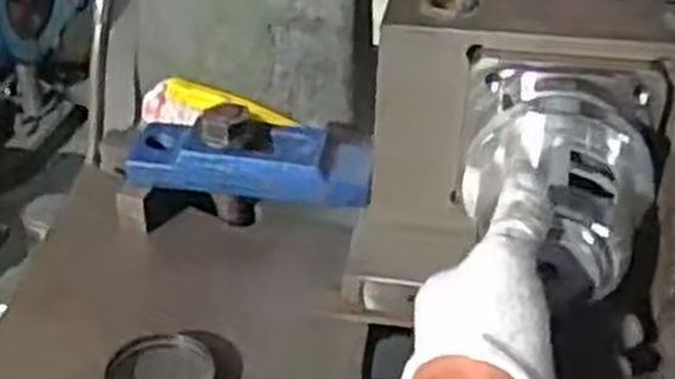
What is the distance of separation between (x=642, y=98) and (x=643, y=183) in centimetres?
4.7

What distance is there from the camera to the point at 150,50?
713 millimetres

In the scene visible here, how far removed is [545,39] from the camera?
52.6 cm

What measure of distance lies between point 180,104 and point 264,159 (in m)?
0.13

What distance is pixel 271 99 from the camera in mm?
717

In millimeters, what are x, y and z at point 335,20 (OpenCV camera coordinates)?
(-3, -120, 677)

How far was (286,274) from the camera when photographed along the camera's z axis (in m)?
0.61

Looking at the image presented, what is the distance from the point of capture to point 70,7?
73.11 inches

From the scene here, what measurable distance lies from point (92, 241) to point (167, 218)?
5.5 cm

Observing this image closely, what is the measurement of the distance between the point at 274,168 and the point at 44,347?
0.18 m

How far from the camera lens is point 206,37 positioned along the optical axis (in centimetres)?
69.4

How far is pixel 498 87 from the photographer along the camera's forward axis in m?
0.51

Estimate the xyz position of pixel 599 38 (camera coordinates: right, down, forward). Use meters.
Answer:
(0.139, -0.080, 0.522)

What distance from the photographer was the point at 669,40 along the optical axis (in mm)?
512

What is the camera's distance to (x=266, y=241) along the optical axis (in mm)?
634

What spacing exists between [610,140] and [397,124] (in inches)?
4.63

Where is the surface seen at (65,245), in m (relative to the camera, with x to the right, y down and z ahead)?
(-0.182, 0.037, 0.615)

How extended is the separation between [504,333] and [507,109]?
0.17 m

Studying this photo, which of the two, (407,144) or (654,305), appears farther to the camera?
(407,144)
